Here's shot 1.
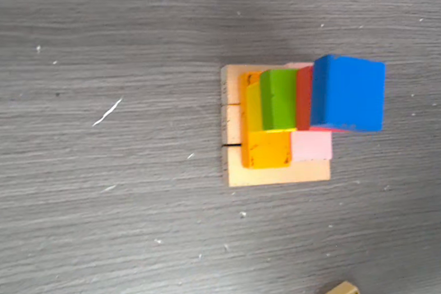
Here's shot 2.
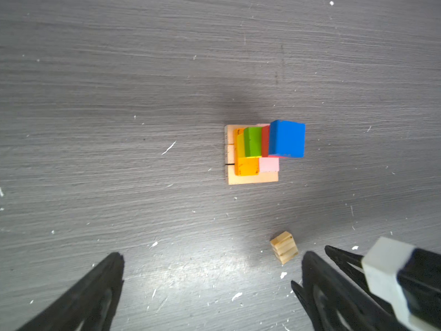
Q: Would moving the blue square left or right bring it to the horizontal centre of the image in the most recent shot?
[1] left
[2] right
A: [1]
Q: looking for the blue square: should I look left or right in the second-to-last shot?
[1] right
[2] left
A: [1]
